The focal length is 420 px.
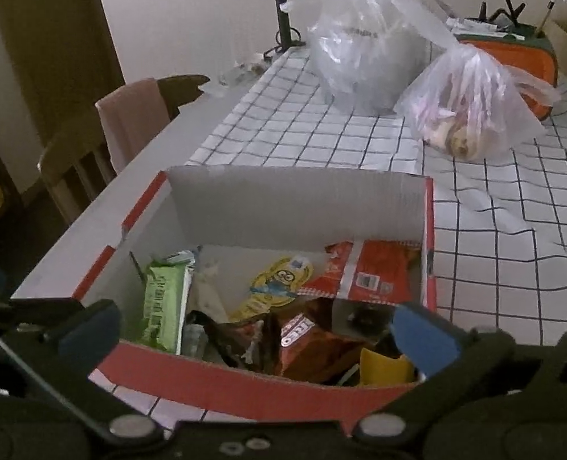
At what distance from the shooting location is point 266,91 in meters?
0.791

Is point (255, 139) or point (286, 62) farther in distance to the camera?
point (286, 62)

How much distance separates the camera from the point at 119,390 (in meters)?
0.359

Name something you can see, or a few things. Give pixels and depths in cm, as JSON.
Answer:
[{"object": "pale wrapper", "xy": [209, 299], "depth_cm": 38.3}]

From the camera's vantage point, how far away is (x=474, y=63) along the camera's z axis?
49.4cm

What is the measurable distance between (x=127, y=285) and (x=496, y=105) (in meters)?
0.494

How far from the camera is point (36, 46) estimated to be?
6.160ft

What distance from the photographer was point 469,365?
0.075 m

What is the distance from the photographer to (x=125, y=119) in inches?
33.80

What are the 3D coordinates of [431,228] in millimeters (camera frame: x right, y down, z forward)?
(118, 0, 326)

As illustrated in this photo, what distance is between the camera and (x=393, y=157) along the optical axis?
0.572m

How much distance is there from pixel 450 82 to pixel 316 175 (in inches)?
11.01

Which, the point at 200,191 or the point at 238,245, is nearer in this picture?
the point at 200,191

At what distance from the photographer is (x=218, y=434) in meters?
0.057

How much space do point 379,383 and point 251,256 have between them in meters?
0.229

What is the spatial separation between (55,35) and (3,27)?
39.2 cm

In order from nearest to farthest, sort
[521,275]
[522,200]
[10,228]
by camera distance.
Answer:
[521,275] → [522,200] → [10,228]

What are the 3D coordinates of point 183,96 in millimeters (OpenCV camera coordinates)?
(-226, -302, 912)
